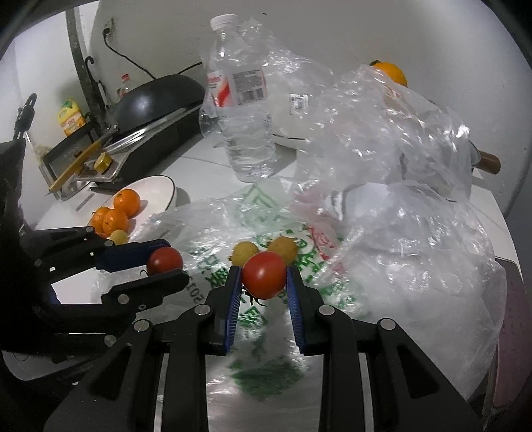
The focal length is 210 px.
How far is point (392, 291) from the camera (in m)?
0.120
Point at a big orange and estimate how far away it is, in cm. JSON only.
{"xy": [126, 200], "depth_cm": 24.7}
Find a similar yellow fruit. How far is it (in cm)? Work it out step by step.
Location: (283, 246)
Endpoints: (274, 239), (296, 257)
Span in the image = √((296 − 274)² + (257 − 239)²) = 28 px
Physical span ≈ 2.3 cm
Depth = focal length × physical span / span in the image = 210 × 2.3 / 28 = 17.2 cm
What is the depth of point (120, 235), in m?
0.210
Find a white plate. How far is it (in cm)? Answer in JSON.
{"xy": [156, 191], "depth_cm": 28.5}
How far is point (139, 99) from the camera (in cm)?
36.6
